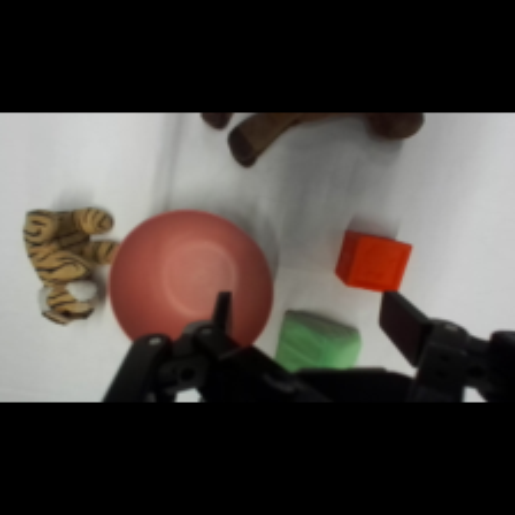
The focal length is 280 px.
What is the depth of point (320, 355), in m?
0.32
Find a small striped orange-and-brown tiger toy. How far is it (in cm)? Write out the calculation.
Position in the image: (60, 247)
Edge pixels: (63, 211), (89, 314)
Size in pixels = √((89 - 63)² + (314 - 211)²) = 106 px
Physical size ≈ 12.2 cm
Depth = focal length × physical size / size in pixels = 280 × 12.2 / 106 = 32.2 cm
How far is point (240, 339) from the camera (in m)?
0.32
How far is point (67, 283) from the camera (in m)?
0.31
